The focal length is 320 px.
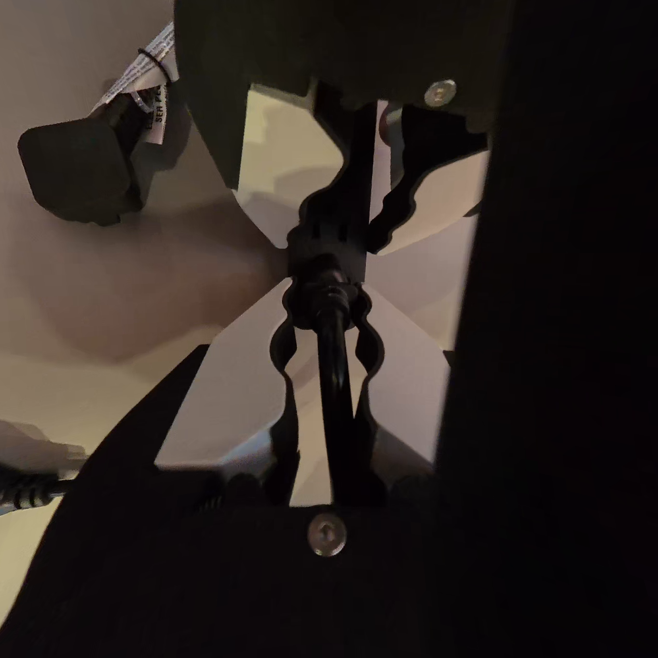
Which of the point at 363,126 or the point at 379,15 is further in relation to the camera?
the point at 363,126

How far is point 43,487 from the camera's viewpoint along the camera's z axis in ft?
0.610

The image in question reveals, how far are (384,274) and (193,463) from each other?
14.4 centimetres

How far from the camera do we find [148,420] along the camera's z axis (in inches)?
2.83

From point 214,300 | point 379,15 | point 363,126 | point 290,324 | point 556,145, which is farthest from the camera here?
point 214,300

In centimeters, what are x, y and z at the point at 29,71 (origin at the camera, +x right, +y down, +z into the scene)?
(-13.7, -11.9, 13.8)

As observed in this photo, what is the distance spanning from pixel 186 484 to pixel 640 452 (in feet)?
0.215

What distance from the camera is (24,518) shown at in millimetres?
205

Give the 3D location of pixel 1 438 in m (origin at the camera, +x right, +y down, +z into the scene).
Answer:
(-0.192, 0.063, 0.188)

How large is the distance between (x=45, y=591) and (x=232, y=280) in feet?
0.471

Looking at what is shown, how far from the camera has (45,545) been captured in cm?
5.3

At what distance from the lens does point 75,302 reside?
170mm

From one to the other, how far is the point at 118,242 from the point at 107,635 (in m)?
0.170

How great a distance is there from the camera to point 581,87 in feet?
0.086

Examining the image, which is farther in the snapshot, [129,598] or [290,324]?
[290,324]

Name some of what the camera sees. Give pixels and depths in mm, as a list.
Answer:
- plug [325,283]: 121 mm

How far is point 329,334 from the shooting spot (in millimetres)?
100

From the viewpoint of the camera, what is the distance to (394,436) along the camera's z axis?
0.070m
